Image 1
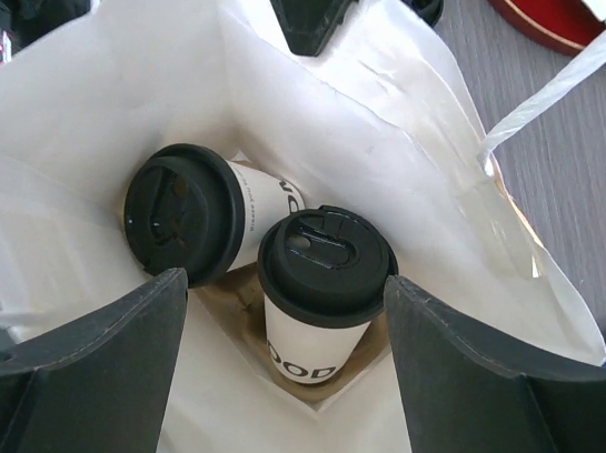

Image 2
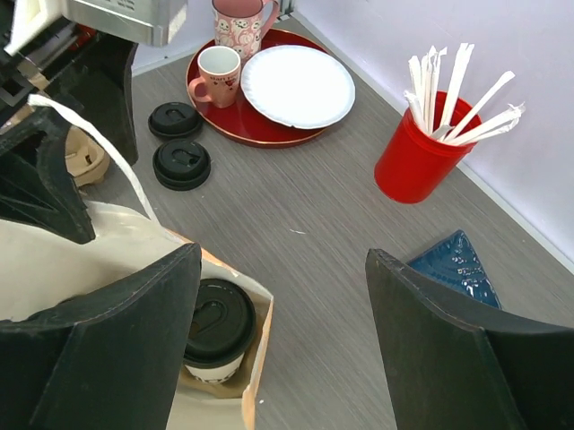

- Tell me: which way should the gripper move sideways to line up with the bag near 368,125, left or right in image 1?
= right
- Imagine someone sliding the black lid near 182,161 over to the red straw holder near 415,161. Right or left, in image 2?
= right
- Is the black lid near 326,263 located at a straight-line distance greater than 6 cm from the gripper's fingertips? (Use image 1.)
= yep
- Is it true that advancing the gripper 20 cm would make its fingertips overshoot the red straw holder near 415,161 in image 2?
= nope
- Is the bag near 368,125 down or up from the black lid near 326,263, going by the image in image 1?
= up
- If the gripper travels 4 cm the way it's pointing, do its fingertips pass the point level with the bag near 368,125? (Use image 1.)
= nope
